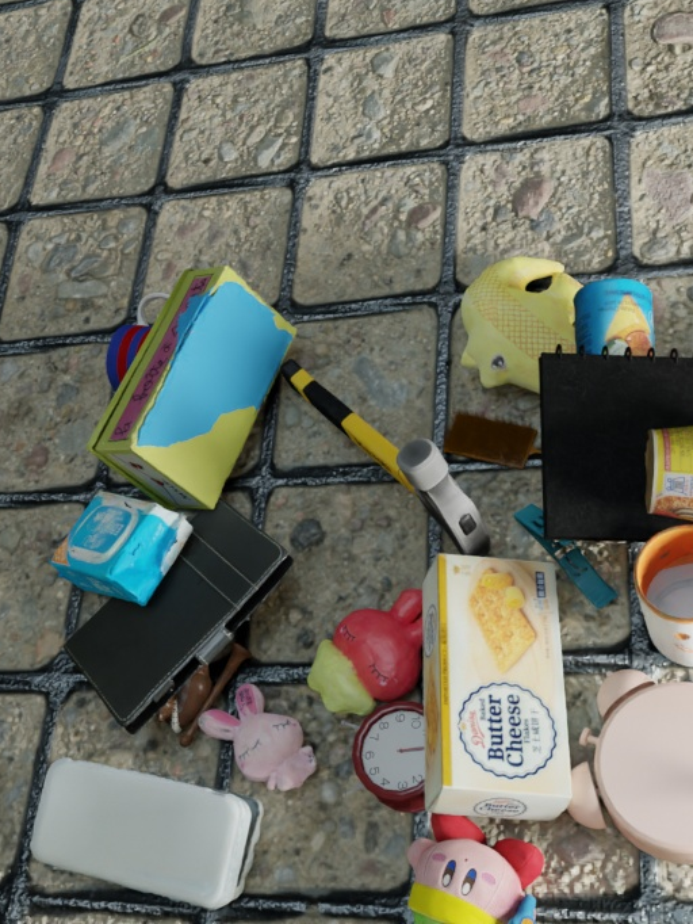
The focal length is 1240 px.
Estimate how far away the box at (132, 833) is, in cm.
106.1
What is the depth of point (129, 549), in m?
1.15
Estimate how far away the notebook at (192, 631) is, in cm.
114.5
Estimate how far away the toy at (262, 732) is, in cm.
107.3
